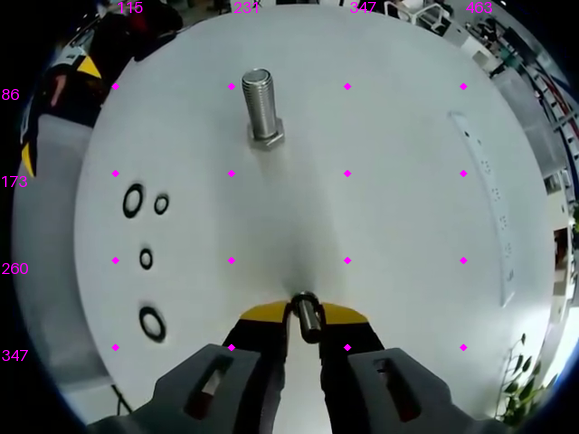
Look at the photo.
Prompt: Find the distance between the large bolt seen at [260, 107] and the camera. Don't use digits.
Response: eleven centimetres

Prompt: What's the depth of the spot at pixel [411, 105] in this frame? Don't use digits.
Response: seventeen centimetres

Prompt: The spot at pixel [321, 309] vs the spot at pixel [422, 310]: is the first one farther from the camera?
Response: no

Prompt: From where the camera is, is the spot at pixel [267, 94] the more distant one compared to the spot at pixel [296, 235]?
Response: no

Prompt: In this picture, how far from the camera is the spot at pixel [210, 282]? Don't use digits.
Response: thirteen centimetres

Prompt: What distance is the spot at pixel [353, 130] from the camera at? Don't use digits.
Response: sixteen centimetres

